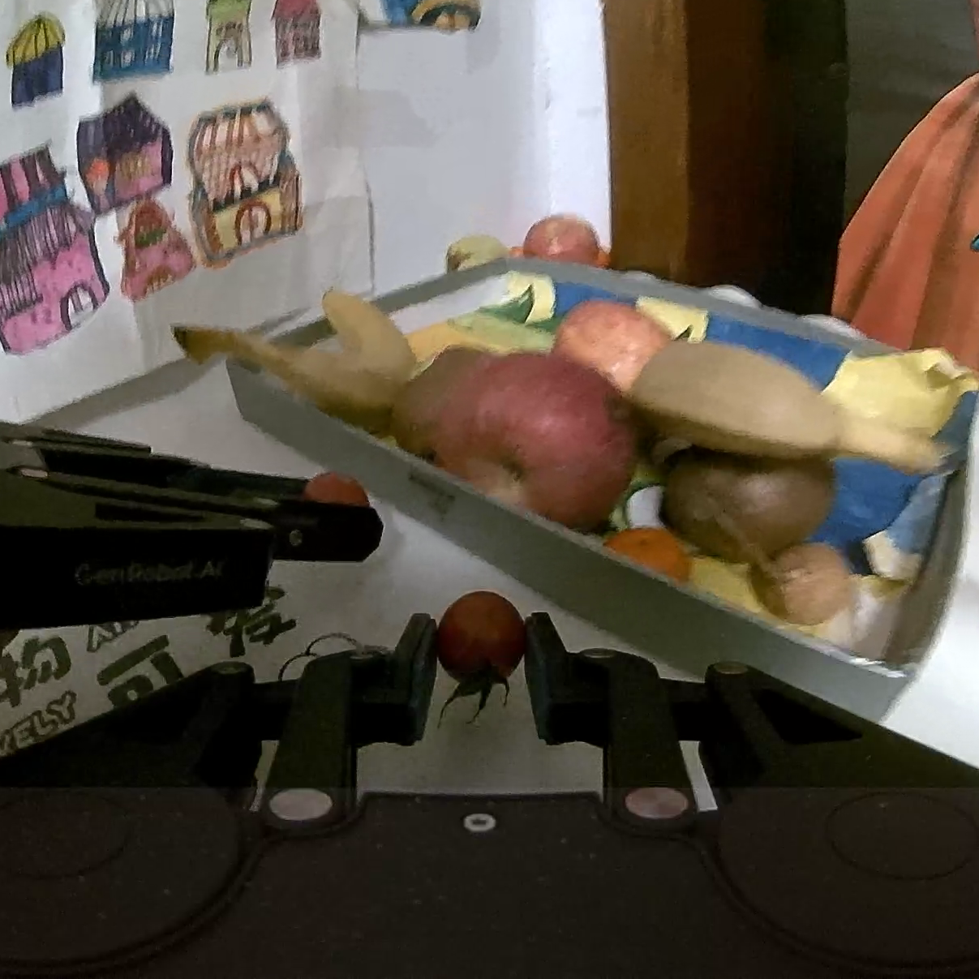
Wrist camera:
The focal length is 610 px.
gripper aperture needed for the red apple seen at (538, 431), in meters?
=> roughly 0.067 m
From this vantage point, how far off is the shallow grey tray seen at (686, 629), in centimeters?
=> About 15.8 cm.
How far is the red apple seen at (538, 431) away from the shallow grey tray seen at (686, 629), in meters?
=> About 0.075 m, straight-line.
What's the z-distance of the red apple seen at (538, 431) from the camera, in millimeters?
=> Approximately 188 mm.
